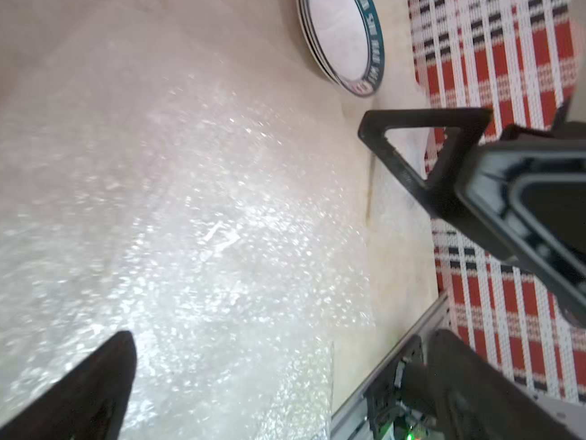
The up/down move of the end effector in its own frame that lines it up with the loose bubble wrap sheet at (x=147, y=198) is 35 mm down.
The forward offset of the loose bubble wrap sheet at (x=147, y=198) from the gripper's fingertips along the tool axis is 144 mm.
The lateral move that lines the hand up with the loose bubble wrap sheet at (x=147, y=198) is 105 mm left.
